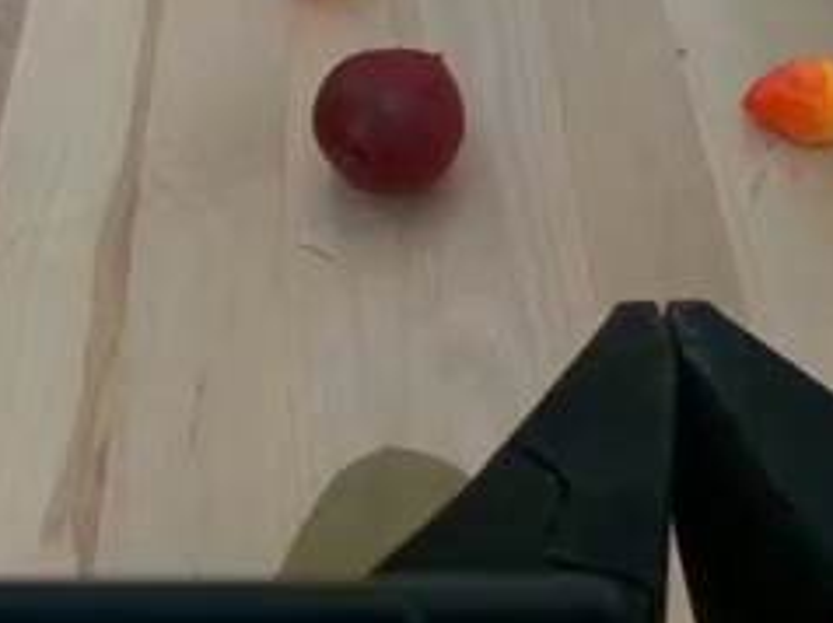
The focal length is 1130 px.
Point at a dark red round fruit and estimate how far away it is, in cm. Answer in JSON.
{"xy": [390, 106], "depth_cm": 34.2}
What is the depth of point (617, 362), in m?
0.09
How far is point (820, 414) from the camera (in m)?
0.08
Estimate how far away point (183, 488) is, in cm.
29.8
